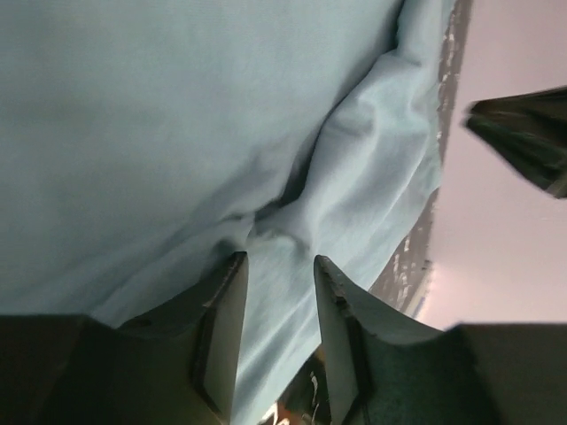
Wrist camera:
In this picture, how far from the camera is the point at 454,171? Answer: It's roughly 51.8 centimeters from the lens.
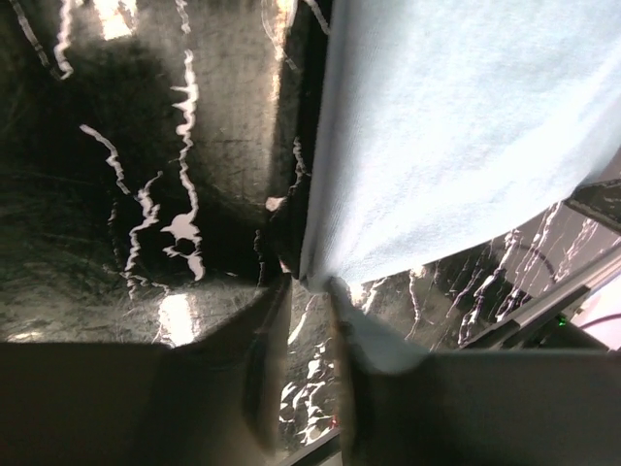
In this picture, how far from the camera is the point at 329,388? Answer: It's roughly 22.7 centimeters from the lens.
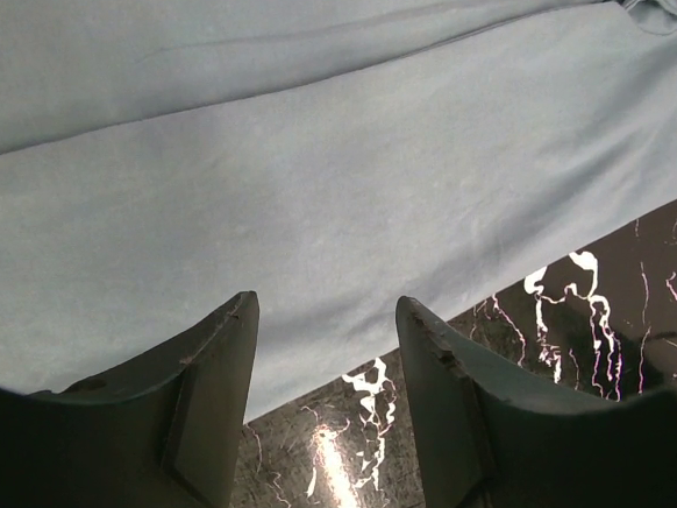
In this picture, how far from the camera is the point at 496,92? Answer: It's roughly 23.9 centimeters from the lens.
